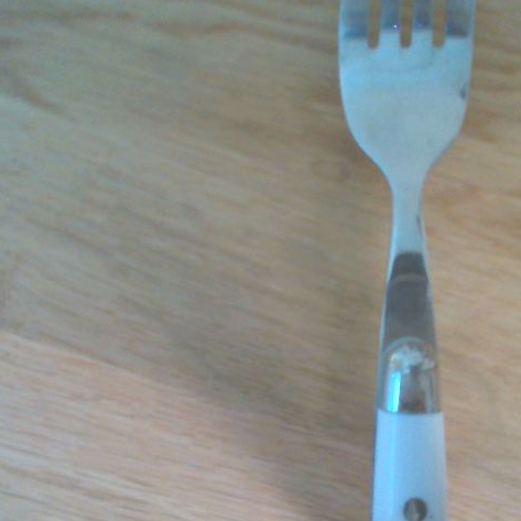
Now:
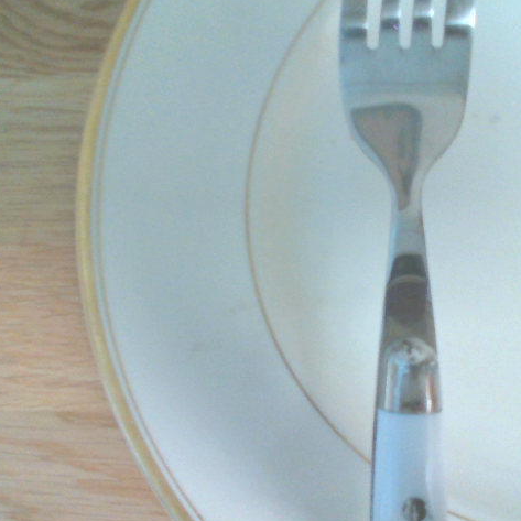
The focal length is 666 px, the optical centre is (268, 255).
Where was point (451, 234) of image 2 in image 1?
out of view
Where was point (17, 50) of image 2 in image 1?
out of view
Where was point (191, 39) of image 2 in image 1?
out of view
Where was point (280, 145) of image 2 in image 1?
out of view
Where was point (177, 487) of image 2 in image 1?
out of view
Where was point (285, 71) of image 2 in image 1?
out of view
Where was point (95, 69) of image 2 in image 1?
out of view
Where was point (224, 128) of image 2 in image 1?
out of view
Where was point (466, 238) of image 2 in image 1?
out of view
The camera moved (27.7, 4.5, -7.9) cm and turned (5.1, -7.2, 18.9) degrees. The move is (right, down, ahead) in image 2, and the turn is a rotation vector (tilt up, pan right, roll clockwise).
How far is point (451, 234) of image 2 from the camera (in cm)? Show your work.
In image 1: out of view, so can't triangulate
Depth ≈ 18.5 cm
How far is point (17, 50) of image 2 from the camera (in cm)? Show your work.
In image 1: out of view, so can't triangulate
Depth ≈ 20.7 cm
